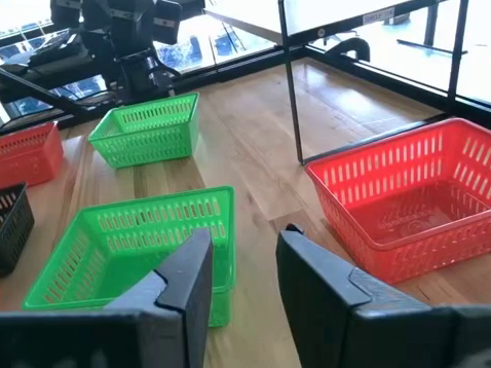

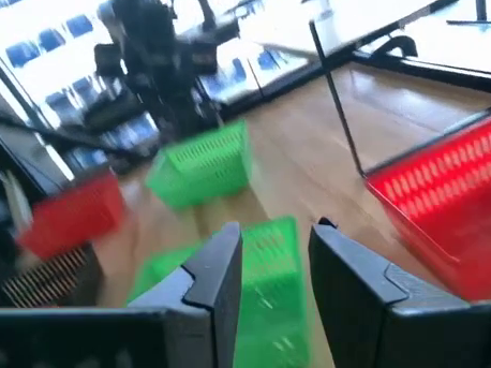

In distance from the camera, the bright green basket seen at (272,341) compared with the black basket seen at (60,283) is closer.
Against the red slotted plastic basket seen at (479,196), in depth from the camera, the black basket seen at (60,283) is farther.
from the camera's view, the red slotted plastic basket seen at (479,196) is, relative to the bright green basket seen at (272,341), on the right.
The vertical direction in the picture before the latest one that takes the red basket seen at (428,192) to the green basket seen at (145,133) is up.
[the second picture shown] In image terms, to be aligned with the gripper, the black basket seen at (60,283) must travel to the right.
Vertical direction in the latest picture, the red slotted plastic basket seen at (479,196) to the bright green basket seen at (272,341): down.
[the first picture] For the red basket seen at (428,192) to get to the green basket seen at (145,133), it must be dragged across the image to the left.
